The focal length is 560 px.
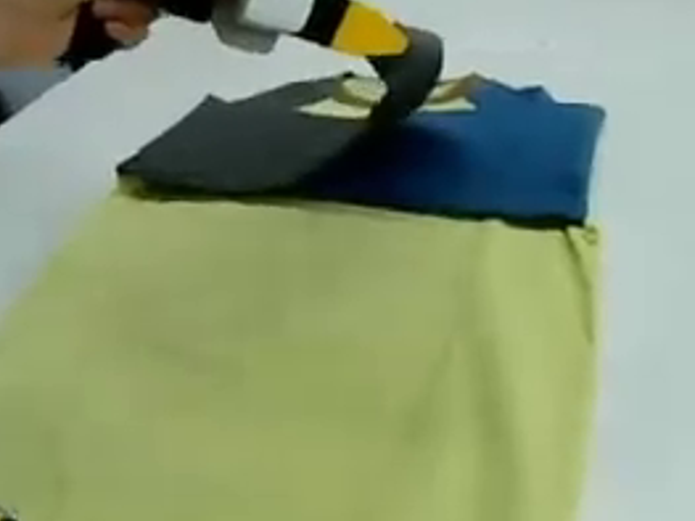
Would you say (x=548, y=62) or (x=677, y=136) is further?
(x=548, y=62)

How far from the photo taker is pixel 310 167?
0.374 metres

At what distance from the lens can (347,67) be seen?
20.96 inches

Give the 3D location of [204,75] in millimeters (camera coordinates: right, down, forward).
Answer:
(-163, -215, 604)

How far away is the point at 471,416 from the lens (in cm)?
21.1

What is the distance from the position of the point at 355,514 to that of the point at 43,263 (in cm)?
29.7

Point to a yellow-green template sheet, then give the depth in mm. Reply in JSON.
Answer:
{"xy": [297, 411], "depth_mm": 229}

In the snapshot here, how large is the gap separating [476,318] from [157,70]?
59.7 cm

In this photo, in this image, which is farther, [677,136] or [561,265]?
[677,136]

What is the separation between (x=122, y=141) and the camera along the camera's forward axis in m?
0.505

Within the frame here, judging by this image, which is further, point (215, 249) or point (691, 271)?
point (215, 249)

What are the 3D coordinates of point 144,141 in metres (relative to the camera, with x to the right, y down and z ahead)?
(-0.190, -0.113, 0.491)

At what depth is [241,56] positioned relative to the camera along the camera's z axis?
2.082ft

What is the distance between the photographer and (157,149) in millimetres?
438

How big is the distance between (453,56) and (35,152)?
461 millimetres

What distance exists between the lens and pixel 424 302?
265mm

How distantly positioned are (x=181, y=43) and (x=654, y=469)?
0.793 metres

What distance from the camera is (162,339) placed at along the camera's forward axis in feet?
0.910
